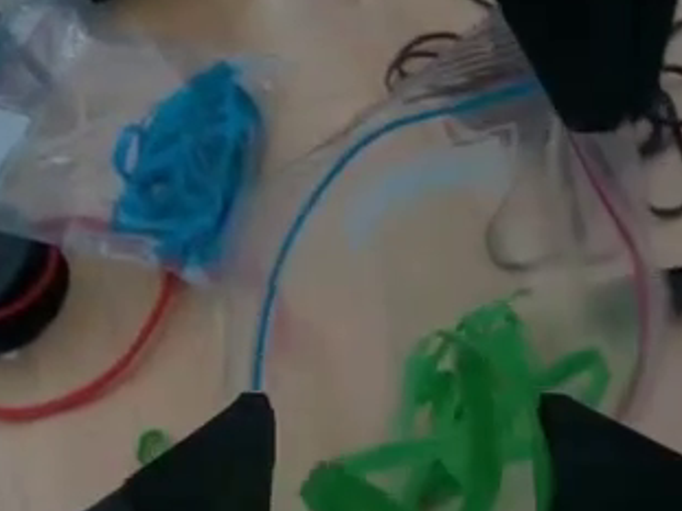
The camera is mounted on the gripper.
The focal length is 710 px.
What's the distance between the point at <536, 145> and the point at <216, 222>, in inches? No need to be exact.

It's about 6 inches.

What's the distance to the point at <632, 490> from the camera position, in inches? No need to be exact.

3 inches or so.

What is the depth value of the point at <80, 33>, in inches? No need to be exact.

14 inches.

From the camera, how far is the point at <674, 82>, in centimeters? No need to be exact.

33 centimeters from the camera.

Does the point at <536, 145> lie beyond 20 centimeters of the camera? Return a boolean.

true

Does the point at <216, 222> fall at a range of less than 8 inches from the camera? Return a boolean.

false

